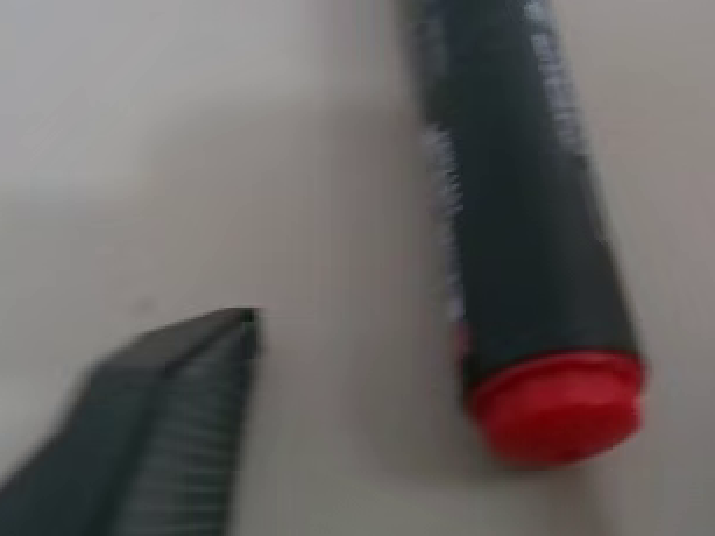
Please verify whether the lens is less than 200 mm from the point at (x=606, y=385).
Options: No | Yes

Yes

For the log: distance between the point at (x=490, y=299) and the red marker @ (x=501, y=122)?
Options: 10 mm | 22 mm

22 mm

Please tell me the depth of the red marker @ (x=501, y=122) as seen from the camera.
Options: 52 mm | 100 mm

100 mm

